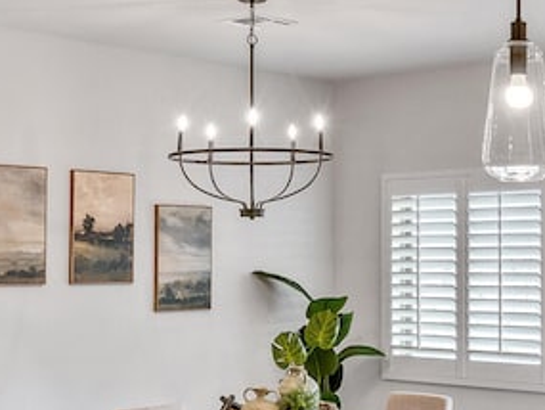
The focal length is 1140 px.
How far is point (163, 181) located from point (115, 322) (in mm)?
811

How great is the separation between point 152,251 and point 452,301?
1.74 meters

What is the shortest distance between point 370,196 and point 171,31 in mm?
1913

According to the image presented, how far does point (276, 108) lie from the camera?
6864 mm

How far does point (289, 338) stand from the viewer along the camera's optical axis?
4.58 meters

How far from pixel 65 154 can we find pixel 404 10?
189 cm

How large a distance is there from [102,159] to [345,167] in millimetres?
1777

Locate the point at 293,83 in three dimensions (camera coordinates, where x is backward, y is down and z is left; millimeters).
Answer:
(-6984, -738, -132)

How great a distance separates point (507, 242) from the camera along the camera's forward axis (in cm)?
626

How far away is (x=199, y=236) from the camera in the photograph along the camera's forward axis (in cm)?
642

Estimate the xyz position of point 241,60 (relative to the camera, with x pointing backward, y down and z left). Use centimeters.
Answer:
(-644, -80, 17)

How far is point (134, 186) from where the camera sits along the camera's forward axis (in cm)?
615

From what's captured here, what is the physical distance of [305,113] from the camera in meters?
7.04

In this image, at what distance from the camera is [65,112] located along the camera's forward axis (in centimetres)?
588

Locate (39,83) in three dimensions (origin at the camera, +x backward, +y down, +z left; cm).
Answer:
(-579, -59, 114)

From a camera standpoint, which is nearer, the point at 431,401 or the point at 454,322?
the point at 431,401

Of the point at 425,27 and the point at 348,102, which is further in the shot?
the point at 348,102

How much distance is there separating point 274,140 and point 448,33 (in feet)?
5.19

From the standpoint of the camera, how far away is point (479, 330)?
6.39 m

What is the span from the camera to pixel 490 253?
6.35 m
